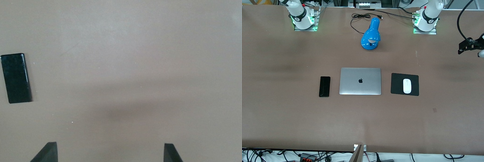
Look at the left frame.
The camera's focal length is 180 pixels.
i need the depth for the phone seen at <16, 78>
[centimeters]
I'd estimate 57.4 centimeters.

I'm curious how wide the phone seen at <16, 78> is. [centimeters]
My estimate is 7.6 centimeters.

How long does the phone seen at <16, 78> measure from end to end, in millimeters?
Somewhere around 157 millimeters.

